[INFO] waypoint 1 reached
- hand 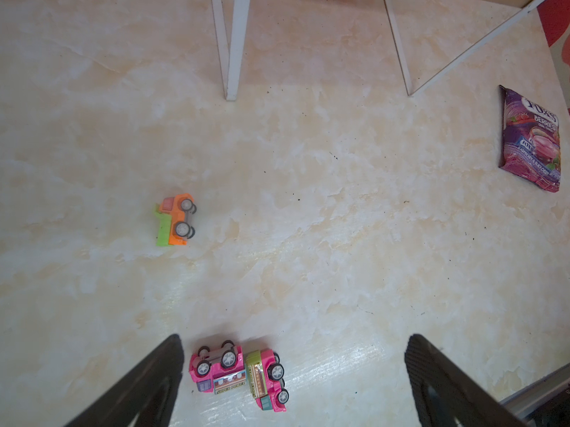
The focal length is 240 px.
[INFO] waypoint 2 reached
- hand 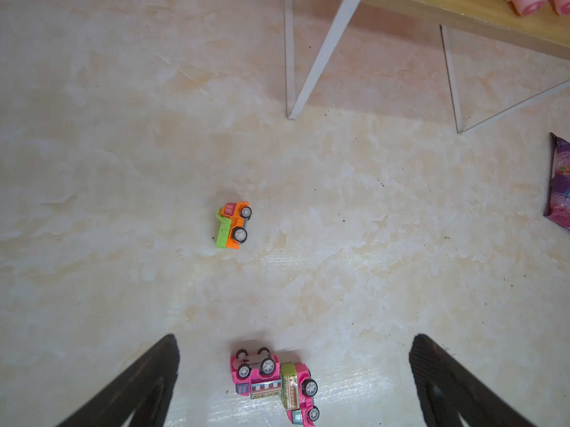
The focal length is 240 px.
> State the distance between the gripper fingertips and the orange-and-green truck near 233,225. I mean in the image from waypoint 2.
Approximately 0.164 meters
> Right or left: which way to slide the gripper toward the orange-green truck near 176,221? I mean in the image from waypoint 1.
Left
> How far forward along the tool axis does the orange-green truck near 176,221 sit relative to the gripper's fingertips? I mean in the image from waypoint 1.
Approximately 0.136 meters
